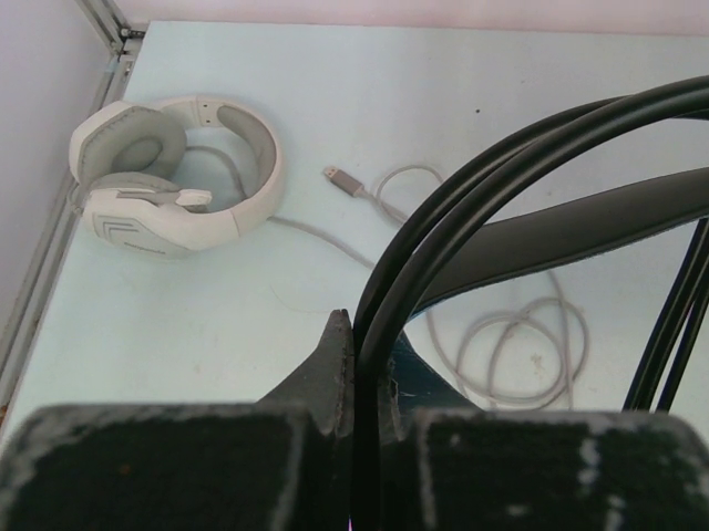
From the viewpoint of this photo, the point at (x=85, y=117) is 651 millimetres away.
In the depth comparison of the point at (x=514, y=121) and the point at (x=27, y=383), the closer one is the point at (x=27, y=383).
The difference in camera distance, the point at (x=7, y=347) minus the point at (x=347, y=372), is 434 millimetres.
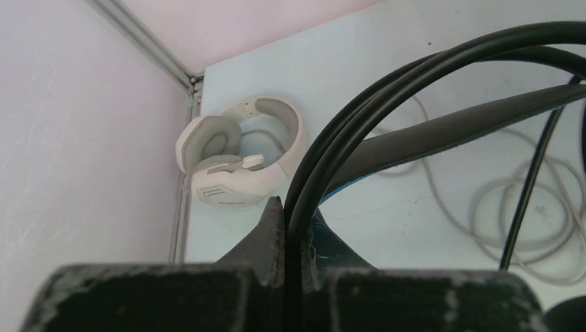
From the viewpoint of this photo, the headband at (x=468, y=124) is 103 millimetres away.
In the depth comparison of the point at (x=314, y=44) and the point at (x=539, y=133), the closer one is the point at (x=539, y=133).
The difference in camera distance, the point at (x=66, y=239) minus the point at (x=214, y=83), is -251 millimetres.
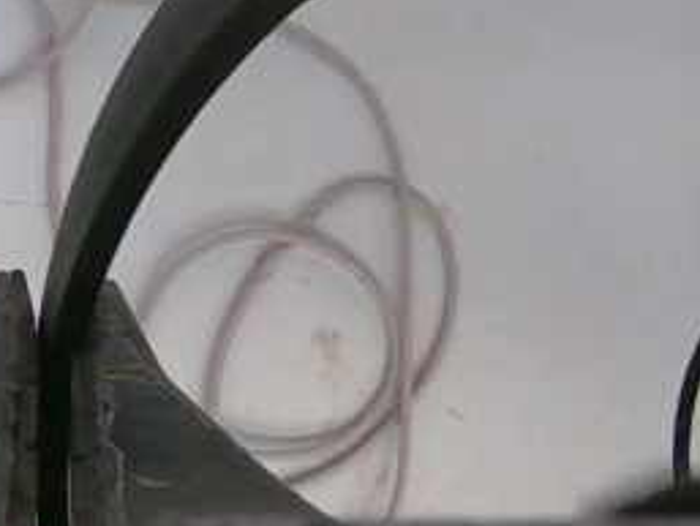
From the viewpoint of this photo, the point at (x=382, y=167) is 466 millimetres away.
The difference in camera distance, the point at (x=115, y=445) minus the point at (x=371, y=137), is -375 millimetres.
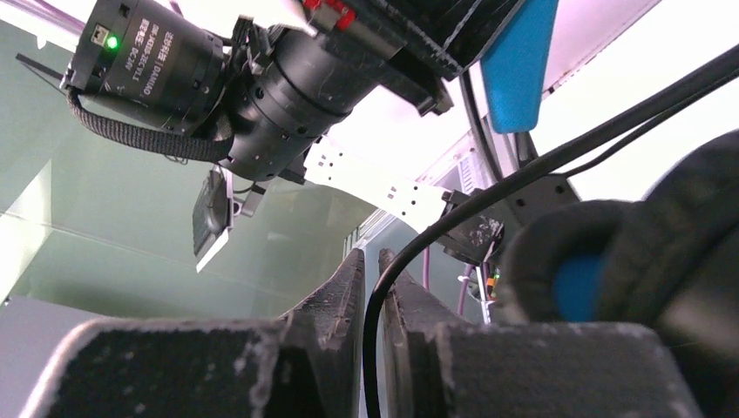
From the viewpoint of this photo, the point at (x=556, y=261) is 160 millimetres away.
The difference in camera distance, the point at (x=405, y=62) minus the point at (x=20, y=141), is -1036 millimetres.
